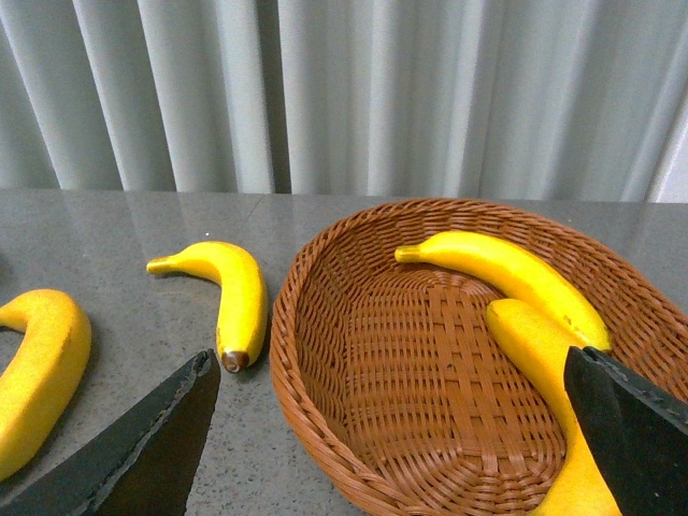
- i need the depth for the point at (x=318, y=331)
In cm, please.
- Looks like 30.6 cm.
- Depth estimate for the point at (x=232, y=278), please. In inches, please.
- The depth is 14.2 in.
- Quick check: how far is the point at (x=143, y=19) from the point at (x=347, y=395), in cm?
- roughly 52.7 cm
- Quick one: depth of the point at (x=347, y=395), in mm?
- Looks like 284 mm.
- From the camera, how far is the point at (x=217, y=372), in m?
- The point at (x=217, y=372) sits about 0.101 m away.
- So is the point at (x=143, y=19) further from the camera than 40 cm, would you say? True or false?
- true
